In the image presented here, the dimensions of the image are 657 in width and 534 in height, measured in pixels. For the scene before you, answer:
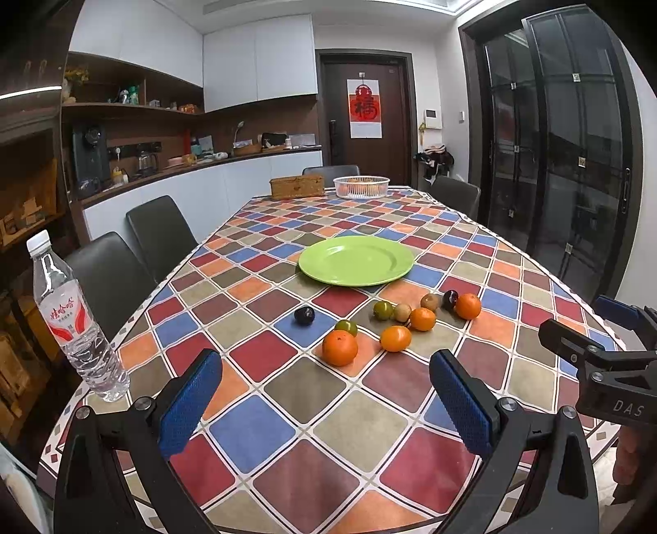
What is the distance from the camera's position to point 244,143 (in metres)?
2.044

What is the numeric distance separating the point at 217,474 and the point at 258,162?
2.201 meters

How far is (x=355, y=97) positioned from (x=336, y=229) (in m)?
2.212

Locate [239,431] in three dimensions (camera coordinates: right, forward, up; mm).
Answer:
(-83, 202, -147)

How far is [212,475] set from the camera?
0.157 metres

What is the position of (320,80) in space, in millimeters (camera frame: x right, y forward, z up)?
(-49, 1724, 1750)

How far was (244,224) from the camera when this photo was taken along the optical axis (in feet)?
2.690

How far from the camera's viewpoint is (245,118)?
196.5 cm

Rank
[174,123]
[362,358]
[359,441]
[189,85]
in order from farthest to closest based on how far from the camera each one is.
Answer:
[174,123]
[189,85]
[362,358]
[359,441]

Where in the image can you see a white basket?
(361, 187)

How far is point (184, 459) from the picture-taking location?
16.6 centimetres

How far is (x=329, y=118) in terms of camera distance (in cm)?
217.9

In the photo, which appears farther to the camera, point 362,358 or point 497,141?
point 497,141

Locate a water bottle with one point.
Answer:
(72, 325)

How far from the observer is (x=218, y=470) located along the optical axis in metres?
0.162

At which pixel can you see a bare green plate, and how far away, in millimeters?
(356, 261), 492 millimeters

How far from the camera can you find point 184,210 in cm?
134.4

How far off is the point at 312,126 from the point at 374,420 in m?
2.426

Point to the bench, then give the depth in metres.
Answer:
[287,415], 0.219 metres

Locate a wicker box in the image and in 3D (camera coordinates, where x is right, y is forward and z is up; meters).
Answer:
[296, 187], at (-0.135, 1.114, 0.427)

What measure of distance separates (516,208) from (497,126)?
687 millimetres

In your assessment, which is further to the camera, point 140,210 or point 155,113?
point 155,113
